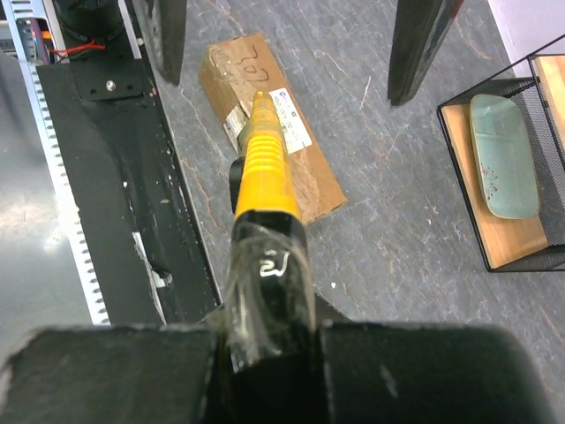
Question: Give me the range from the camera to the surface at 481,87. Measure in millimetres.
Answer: Looks like 541 mm.

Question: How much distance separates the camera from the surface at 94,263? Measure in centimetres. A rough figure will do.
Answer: It's 37 cm away.

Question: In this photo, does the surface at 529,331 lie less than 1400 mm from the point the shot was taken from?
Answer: Yep

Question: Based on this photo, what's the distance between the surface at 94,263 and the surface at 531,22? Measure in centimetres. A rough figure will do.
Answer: Looks like 88 cm.

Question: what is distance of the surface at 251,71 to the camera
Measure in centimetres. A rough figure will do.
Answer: Estimated at 40 cm.

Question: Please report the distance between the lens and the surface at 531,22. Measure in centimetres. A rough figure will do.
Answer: About 68 cm.

